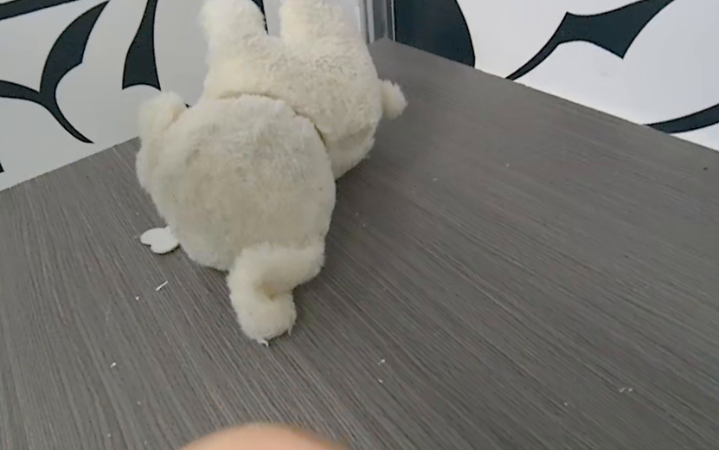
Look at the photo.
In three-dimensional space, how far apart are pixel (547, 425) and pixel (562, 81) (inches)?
Straight line: 14.8 inches.

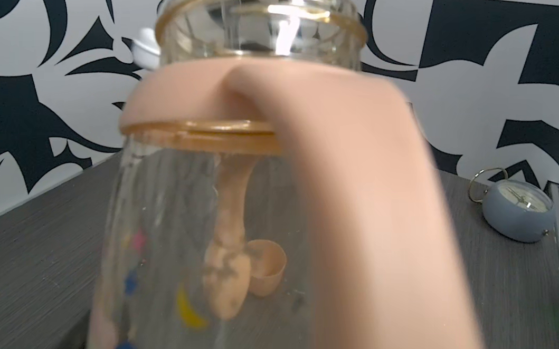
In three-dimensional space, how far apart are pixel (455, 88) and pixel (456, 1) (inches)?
Straight line: 6.1 inches.

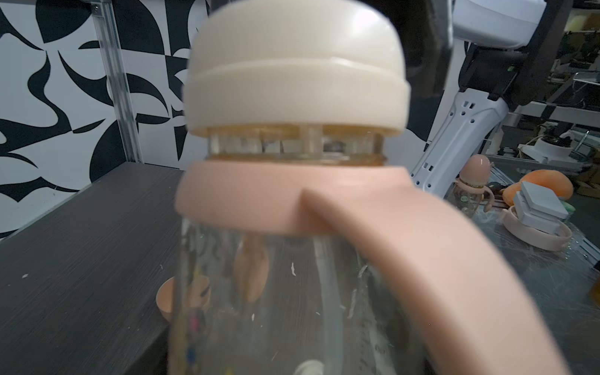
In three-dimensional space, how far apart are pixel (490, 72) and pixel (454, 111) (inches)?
Straight line: 2.5 inches.

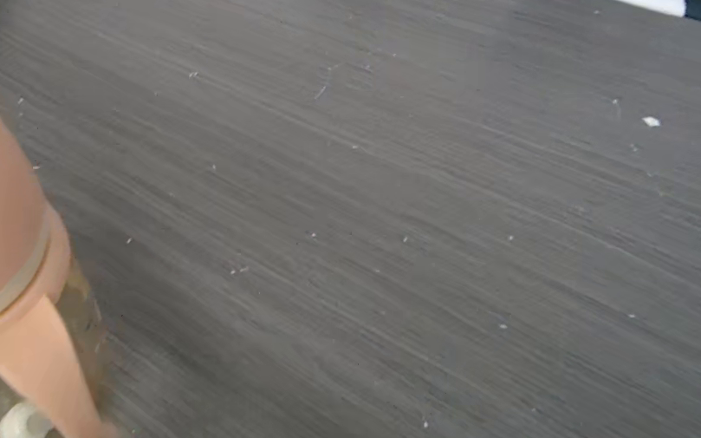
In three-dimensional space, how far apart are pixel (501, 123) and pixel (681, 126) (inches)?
Straight line: 3.7 inches.

